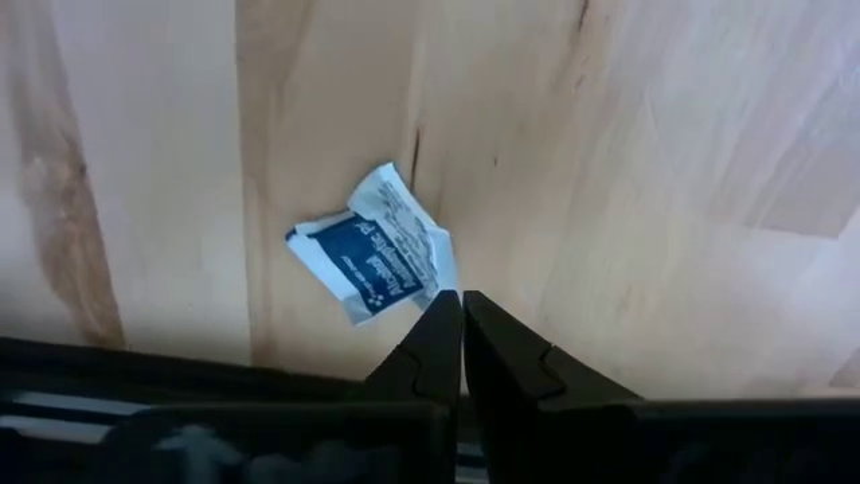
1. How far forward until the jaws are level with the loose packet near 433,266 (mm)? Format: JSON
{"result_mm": 22}
